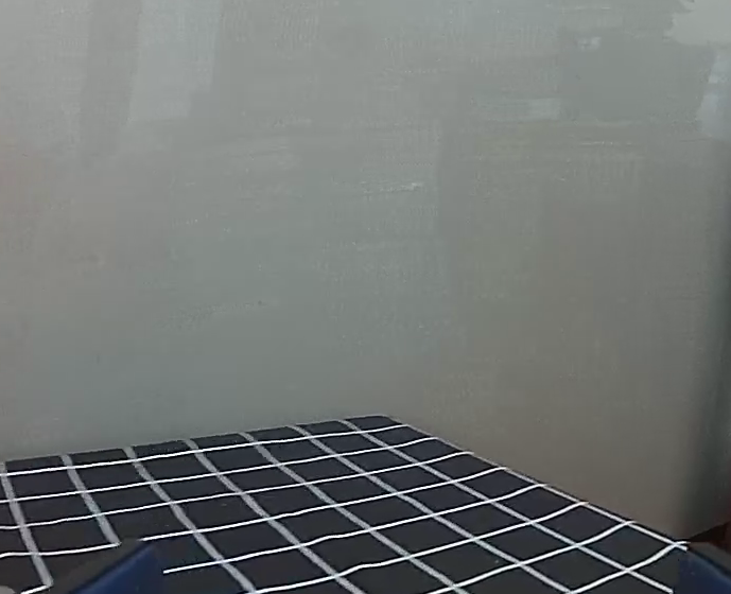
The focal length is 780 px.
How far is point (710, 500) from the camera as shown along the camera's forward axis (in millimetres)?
1010

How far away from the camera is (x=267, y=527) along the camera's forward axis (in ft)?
1.386

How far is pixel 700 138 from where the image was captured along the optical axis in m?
0.888

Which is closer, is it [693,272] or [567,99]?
[567,99]

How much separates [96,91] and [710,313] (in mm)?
778

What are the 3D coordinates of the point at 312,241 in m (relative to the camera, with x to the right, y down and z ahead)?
(-0.041, -0.043, 0.613)

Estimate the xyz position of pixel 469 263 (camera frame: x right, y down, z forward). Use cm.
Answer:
(9.3, -3.0, 70.4)

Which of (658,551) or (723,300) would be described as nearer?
(658,551)

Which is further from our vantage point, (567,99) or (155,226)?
(567,99)

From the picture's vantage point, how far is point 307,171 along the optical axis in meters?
0.604

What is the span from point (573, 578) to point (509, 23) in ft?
1.692

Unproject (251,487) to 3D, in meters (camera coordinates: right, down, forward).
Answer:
(-0.071, 0.117, 0.478)

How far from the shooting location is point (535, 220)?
0.745 metres

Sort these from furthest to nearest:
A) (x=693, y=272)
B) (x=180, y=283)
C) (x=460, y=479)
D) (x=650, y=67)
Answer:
(x=693, y=272)
(x=650, y=67)
(x=180, y=283)
(x=460, y=479)

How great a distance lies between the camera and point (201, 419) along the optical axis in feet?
1.886

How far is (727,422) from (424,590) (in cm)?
80.2

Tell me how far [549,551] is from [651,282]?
1.751 ft

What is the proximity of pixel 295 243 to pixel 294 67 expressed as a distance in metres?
0.136

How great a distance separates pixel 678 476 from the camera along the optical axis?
95.1 centimetres

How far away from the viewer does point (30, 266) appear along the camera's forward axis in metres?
0.494

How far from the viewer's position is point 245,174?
22.67 inches

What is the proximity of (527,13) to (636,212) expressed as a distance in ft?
0.851

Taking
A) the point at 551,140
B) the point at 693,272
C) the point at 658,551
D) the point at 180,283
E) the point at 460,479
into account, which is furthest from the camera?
the point at 693,272
